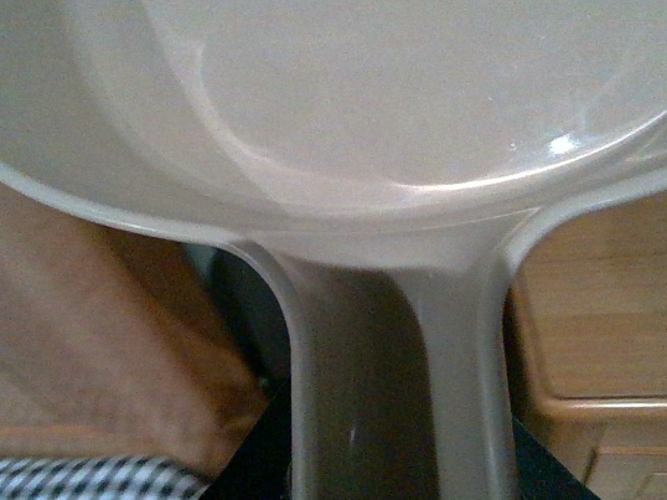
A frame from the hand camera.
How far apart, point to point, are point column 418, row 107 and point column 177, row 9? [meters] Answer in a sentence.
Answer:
Between point column 418, row 107 and point column 177, row 9, the distance is 0.08 meters.
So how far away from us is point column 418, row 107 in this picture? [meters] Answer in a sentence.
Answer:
From where the picture was taken, point column 418, row 107 is about 0.14 meters away.
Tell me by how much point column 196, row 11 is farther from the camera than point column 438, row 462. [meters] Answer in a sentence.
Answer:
The depth of point column 196, row 11 minus the depth of point column 438, row 462 comes out to 0.09 meters.
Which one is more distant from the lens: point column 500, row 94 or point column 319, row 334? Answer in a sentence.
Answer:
Of point column 500, row 94 and point column 319, row 334, the more distant from the viewpoint is point column 500, row 94.
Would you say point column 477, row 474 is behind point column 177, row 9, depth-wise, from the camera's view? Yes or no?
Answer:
no
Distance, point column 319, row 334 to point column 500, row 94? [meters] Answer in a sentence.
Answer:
The direct distance between point column 319, row 334 and point column 500, row 94 works out to 0.10 meters.
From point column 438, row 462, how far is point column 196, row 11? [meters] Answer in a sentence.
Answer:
The estimated distance from point column 196, row 11 to point column 438, row 462 is 0.15 meters.
